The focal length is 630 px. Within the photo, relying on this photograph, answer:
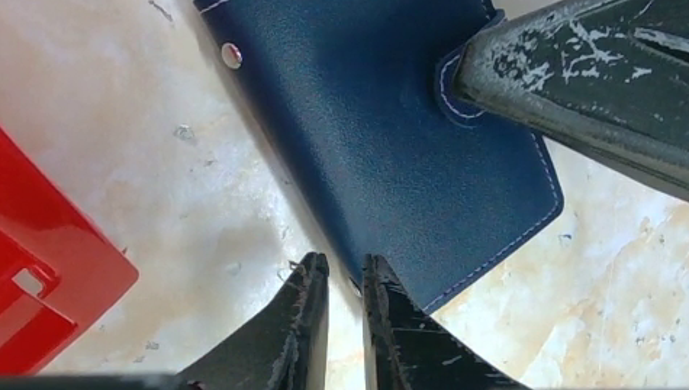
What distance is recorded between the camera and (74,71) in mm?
149

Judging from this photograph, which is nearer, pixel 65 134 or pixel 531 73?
pixel 531 73

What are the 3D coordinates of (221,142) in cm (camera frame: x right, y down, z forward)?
(-3.3, -1.4, 16.6)

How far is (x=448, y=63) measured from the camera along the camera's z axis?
17.2 centimetres

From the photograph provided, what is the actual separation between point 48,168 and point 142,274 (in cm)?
3.4

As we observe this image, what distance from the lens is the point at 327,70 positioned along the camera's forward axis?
160 mm

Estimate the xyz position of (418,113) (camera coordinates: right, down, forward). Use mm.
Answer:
(20, -22, 173)

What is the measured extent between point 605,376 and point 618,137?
0.148m

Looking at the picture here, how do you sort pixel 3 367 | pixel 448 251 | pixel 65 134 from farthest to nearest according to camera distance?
pixel 448 251 > pixel 65 134 > pixel 3 367

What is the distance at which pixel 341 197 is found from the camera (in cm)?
16.5

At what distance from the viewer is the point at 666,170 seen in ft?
0.430

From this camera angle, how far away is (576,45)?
12.6 cm

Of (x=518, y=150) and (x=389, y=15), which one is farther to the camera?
(x=518, y=150)

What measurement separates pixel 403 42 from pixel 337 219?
0.168 feet

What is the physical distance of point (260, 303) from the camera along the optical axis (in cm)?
17.4

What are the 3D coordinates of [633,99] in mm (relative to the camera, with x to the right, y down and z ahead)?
(59, -20, 128)

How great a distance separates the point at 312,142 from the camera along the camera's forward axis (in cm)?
16.0

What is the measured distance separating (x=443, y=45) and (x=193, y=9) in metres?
0.069

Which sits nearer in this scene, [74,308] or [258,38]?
[74,308]

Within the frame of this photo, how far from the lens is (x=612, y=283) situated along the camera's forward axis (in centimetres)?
23.9

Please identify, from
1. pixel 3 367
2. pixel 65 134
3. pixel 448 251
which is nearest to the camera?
pixel 3 367

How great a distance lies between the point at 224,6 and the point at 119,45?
0.028 meters

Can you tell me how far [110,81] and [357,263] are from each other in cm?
7.8
